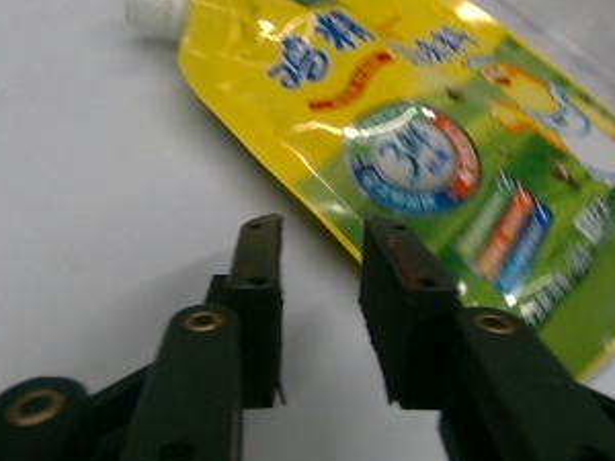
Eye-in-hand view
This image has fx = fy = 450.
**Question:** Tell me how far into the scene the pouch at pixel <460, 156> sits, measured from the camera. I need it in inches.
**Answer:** I'd say 5.7 in.

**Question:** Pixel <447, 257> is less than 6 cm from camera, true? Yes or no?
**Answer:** no

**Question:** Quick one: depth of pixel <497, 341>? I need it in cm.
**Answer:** It's about 6.8 cm away.

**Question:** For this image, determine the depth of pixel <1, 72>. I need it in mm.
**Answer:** Maybe 151 mm.

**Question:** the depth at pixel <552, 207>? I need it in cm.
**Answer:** Close to 14.5 cm.

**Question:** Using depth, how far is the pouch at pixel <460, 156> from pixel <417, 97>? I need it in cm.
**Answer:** Roughly 2.6 cm in a straight line.

